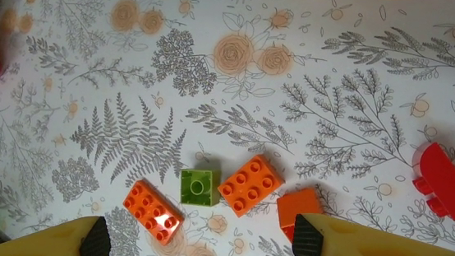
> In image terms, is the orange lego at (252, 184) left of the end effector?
no
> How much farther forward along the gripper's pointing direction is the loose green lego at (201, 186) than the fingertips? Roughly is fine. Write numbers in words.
seventeen centimetres
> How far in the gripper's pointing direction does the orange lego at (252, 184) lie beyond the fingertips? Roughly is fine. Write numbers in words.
fifteen centimetres
